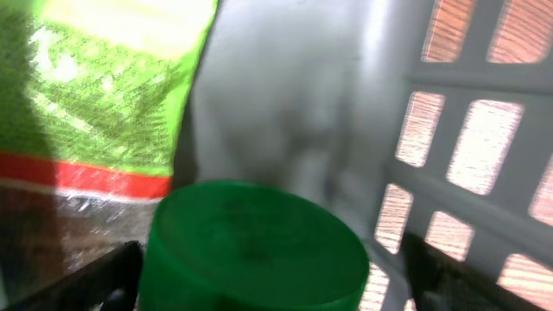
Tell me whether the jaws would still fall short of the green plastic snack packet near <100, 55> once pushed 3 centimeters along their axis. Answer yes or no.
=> No
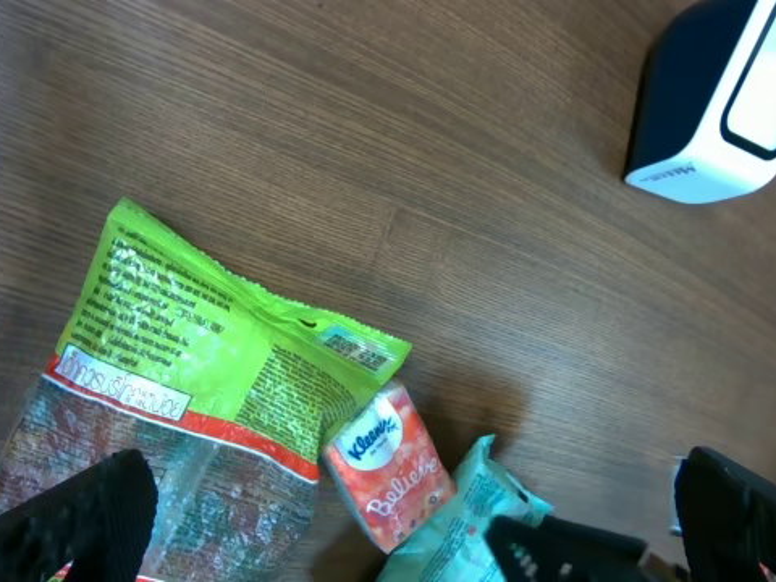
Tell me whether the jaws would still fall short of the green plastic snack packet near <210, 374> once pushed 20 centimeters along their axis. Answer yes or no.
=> No
